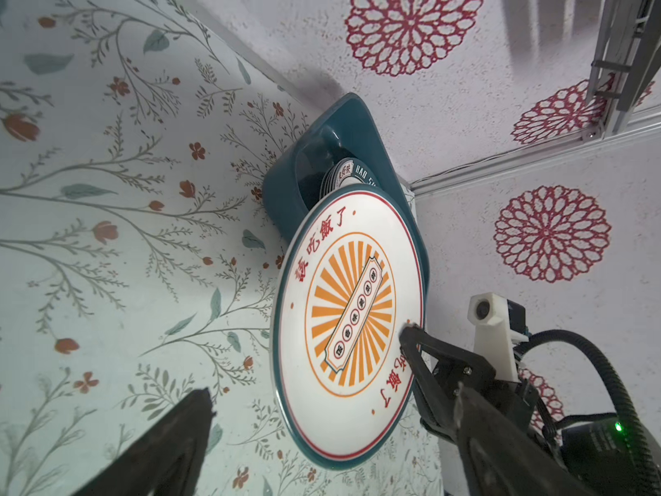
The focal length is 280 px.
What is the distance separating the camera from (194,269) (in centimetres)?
25.3

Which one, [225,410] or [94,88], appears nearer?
[94,88]

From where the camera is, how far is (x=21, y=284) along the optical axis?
0.553ft

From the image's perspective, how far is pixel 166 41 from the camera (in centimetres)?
26.3

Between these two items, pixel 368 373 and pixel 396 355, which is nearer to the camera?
pixel 368 373

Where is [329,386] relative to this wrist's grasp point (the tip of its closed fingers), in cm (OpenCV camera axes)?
(-0.1, 3.5, 8.9)

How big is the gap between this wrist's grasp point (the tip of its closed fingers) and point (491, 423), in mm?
48

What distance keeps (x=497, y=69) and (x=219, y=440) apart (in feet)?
1.949

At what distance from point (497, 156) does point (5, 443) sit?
2.824 feet

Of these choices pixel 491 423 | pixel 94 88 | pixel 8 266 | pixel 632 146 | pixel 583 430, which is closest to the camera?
pixel 491 423

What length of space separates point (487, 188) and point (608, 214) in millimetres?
239

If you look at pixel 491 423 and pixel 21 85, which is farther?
pixel 21 85

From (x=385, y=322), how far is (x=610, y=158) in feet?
2.266

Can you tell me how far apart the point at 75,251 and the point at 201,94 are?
0.182 metres

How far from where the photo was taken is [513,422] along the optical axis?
0.213 m

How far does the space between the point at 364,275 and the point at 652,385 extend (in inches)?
26.62

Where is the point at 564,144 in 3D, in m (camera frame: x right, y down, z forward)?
(0.523, -0.217, 0.612)

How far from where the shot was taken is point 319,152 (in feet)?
1.374

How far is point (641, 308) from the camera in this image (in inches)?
20.88

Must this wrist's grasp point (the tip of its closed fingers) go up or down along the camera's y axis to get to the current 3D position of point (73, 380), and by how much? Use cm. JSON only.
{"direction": "down", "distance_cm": 3.0}

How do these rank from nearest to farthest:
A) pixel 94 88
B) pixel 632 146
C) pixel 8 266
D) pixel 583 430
1. pixel 8 266
2. pixel 94 88
3. pixel 583 430
4. pixel 632 146

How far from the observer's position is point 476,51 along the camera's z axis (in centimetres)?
40.6

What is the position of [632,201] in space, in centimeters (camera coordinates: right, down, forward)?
(61.2, -8.8, 55.6)

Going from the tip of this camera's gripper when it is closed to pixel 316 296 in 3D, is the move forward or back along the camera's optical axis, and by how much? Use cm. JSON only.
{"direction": "forward", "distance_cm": 8.1}

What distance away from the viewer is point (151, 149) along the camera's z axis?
239mm

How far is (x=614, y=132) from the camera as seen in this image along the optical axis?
55.3 cm

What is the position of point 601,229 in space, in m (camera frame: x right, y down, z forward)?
(0.571, -0.037, 0.578)
